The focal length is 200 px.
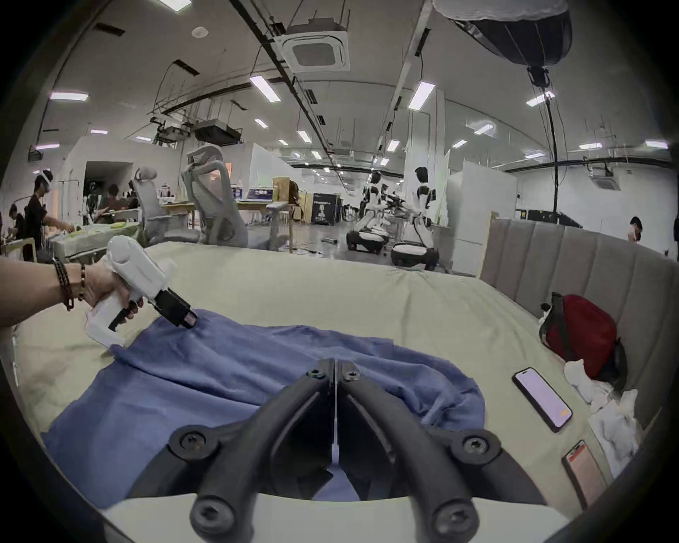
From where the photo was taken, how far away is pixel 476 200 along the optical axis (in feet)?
7.676

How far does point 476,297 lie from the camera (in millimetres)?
647

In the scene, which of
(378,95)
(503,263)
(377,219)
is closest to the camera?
(503,263)

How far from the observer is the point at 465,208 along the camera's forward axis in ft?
7.947

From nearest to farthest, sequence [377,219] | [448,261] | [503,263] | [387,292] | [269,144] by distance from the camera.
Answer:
[387,292]
[503,263]
[448,261]
[377,219]
[269,144]

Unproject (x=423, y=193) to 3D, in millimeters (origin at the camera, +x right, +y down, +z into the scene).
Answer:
(1120, -1049, 2424)

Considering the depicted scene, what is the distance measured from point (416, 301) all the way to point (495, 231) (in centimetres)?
64.2

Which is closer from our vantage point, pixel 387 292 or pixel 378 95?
pixel 387 292

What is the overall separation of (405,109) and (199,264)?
6.966 meters

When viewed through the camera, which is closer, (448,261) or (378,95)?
(448,261)

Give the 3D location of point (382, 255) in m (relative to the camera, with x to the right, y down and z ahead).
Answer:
(0.772, -0.301, 3.559)

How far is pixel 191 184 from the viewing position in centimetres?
83.1

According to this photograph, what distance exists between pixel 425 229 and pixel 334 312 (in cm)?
261.7

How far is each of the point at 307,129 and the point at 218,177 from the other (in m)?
6.906

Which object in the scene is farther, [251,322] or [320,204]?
[320,204]

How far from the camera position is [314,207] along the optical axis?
23.917 feet

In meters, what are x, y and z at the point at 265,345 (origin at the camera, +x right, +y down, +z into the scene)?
(-0.117, 0.115, 0.289)

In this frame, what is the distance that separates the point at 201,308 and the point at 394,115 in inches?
279.57

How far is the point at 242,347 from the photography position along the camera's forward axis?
278 millimetres

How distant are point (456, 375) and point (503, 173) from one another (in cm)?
331.1

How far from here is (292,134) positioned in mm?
6226

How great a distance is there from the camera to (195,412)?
158 millimetres

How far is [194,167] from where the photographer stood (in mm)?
780
